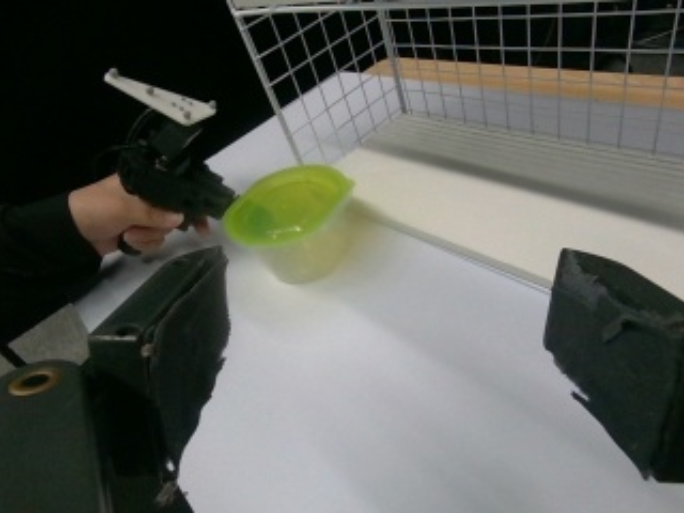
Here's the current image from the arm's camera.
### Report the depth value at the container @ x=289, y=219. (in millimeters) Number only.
422

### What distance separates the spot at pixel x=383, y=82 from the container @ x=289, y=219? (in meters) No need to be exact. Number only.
0.33

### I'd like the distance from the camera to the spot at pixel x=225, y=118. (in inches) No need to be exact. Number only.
47

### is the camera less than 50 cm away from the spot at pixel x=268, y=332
Yes.

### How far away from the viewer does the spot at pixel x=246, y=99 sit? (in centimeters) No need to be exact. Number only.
120

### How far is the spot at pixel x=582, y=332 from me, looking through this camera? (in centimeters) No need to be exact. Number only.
9

